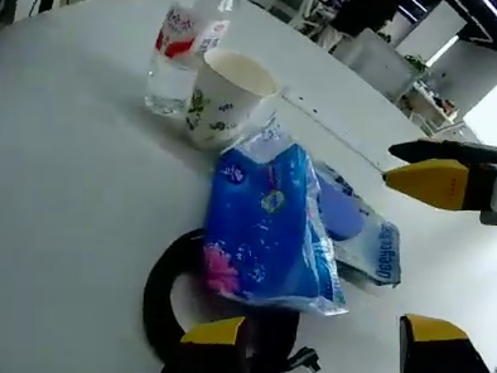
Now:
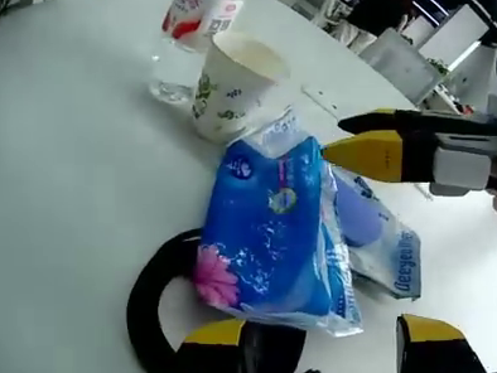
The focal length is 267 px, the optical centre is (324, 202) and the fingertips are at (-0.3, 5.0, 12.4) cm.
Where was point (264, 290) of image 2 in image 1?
[261, 279]
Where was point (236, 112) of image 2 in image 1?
[227, 124]
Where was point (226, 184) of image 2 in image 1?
[222, 189]
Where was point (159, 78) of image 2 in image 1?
[152, 92]
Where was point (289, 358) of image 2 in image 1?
[286, 337]
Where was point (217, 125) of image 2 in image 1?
[210, 135]
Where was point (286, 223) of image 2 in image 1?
[277, 221]
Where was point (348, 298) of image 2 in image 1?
[334, 284]
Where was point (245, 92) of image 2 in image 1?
[236, 106]
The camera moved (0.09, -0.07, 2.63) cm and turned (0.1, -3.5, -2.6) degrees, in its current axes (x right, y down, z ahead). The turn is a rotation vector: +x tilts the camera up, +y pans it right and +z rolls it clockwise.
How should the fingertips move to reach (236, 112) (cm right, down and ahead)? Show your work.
In image 1: (227, 124)
Lens distortion: too large to triangulate
Estimated depth ≈ 19.2 cm
Right of the camera ≈ -6.9 cm
Down from the camera ≈ -7.0 cm
Offset = (right, down, depth) − fingertips = (-6.9, -7.0, 19.2) − (-0.3, 5.0, 12.4) = (-6.6, -12.0, 6.8) cm
Between the fingers? no
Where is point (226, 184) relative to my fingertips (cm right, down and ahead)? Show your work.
In image 1: (222, 189)
Lens distortion: too large to triangulate
Estimated depth ≈ 16.9 cm
Right of the camera ≈ -6.5 cm
Down from the camera ≈ -1.2 cm
Offset = (right, down, depth) − fingertips = (-6.5, -1.2, 16.9) − (-0.3, 5.0, 12.4) = (-6.2, -6.2, 4.5) cm
Between the fingers? no
